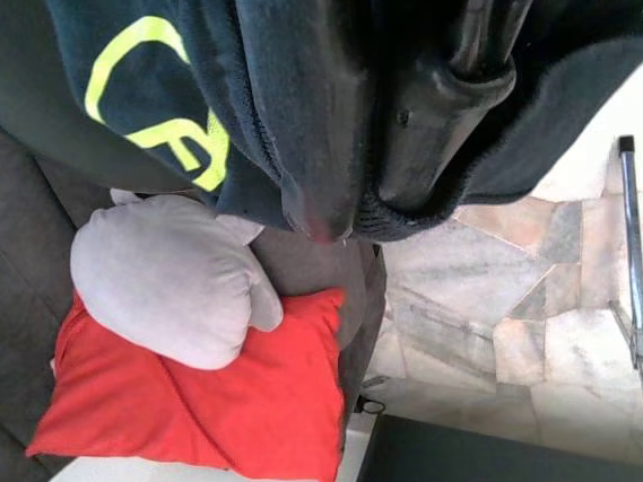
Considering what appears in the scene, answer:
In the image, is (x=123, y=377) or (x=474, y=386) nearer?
(x=123, y=377)

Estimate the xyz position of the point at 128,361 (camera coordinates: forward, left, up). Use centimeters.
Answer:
(79.7, 34.0, -21.3)

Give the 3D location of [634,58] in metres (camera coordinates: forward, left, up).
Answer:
(0.093, -0.066, 0.038)

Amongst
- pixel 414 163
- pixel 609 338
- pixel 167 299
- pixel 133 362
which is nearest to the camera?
pixel 414 163

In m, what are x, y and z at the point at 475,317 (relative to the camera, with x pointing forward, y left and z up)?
(1.217, -0.421, -0.210)

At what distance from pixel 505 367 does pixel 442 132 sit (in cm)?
139.7

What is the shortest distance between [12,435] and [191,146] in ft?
3.20

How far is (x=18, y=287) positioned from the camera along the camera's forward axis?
785mm

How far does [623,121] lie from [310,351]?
690 millimetres

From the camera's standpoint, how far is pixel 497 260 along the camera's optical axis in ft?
3.53

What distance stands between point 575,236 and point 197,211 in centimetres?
80.5

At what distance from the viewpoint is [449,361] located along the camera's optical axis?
1.36 meters

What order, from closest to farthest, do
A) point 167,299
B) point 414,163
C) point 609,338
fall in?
1. point 414,163
2. point 167,299
3. point 609,338

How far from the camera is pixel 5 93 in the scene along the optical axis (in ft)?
0.76

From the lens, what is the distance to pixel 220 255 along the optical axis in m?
0.60

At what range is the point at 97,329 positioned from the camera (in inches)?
31.87

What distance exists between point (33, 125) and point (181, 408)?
63.9cm

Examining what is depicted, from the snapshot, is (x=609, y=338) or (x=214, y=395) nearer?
(x=214, y=395)

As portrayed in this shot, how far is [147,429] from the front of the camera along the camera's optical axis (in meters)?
0.79

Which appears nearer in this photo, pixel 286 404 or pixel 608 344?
pixel 286 404

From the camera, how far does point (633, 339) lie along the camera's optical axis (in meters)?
0.80

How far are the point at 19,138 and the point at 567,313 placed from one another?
1.18 m

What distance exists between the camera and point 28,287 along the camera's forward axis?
2.606 ft
